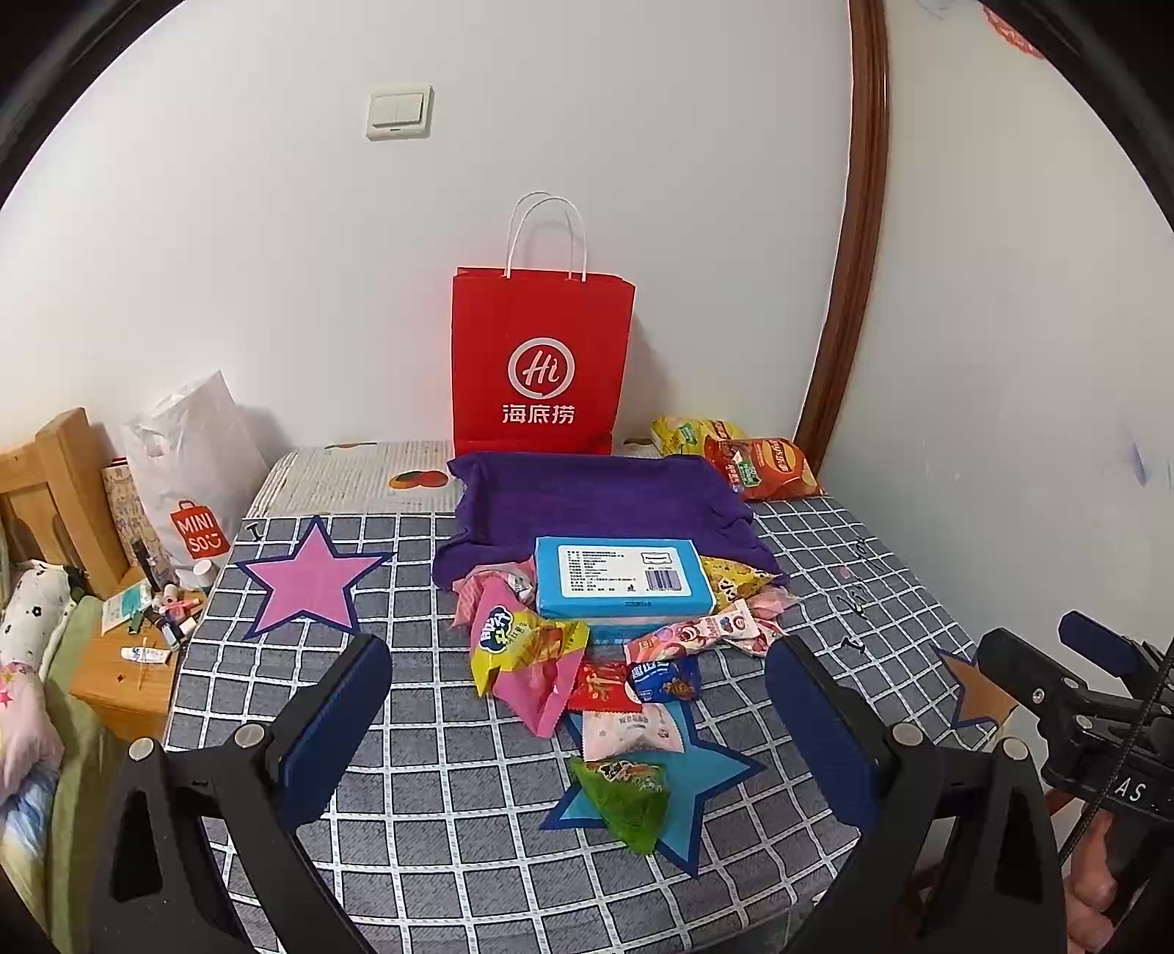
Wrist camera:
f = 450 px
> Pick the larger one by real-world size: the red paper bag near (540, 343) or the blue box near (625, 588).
the red paper bag
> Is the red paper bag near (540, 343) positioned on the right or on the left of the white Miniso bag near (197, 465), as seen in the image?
right
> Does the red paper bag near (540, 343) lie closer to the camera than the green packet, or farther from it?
farther
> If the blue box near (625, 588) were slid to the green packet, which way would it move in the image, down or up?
down
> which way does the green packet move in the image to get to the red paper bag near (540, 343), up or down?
up
